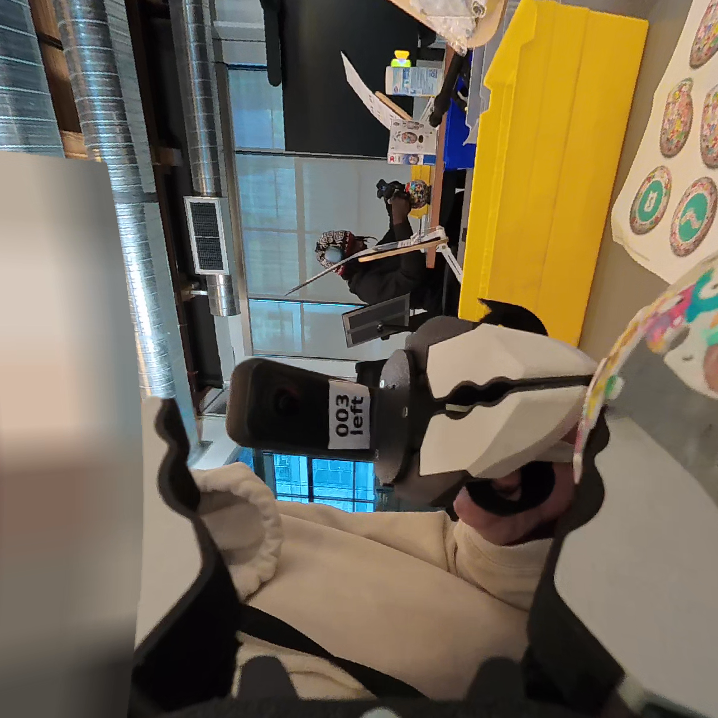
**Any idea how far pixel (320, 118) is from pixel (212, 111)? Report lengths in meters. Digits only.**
1.35

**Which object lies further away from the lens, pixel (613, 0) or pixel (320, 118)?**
pixel (320, 118)

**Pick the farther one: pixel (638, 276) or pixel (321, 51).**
pixel (321, 51)

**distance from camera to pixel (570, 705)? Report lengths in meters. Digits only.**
0.06

